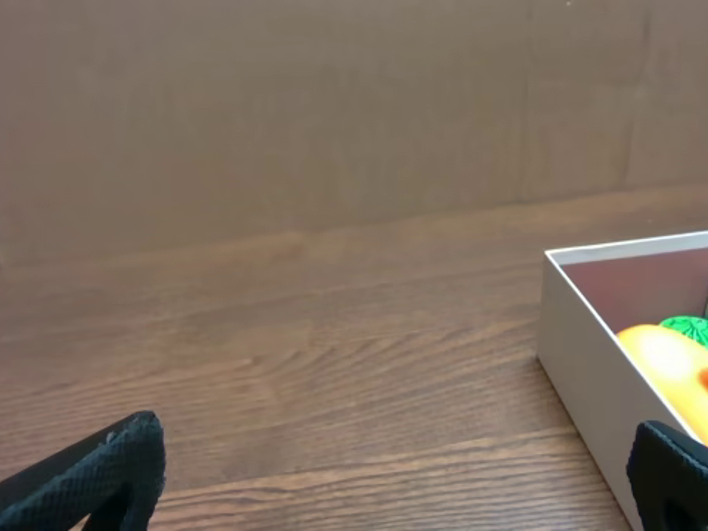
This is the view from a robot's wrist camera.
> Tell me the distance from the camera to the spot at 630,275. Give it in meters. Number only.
0.321
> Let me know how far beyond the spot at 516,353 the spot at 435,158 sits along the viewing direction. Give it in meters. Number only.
0.224
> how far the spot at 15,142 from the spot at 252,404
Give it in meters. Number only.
0.432
